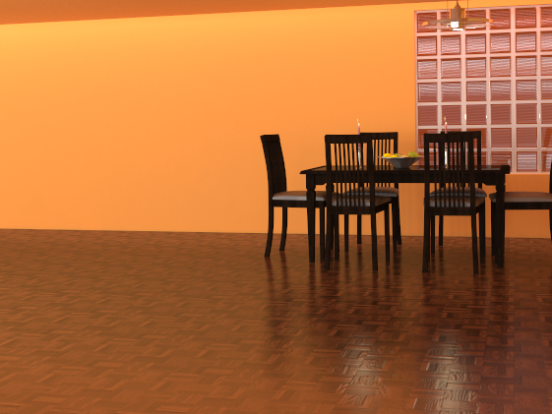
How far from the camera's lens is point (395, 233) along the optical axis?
19.1 ft

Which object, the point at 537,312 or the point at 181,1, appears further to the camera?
the point at 181,1

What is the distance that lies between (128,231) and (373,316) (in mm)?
3736

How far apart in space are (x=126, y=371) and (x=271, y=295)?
142 centimetres

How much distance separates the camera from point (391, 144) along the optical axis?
6674 mm

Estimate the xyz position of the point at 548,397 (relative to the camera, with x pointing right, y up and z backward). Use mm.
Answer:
(844, -589, -2747)

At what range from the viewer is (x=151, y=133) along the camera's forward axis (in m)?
7.19

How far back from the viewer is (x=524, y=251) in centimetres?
581

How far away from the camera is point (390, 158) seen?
550cm

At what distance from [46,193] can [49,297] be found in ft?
10.4

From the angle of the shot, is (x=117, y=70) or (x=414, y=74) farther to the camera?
(x=117, y=70)

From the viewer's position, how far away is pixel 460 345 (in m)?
3.40

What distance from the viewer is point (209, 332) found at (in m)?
3.67

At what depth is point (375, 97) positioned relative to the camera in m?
6.67

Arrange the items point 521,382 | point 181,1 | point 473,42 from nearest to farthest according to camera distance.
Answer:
point 521,382 → point 181,1 → point 473,42

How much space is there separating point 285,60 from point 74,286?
284 centimetres

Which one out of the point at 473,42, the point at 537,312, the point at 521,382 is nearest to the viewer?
the point at 521,382

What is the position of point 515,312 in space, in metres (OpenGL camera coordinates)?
(1.08, -0.47, -3.97)

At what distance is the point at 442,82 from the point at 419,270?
1.99 m

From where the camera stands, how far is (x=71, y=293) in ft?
15.0

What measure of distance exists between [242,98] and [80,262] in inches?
80.2

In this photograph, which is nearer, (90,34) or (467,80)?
(467,80)

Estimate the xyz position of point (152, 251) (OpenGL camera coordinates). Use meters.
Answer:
(-0.86, -0.30, -6.10)
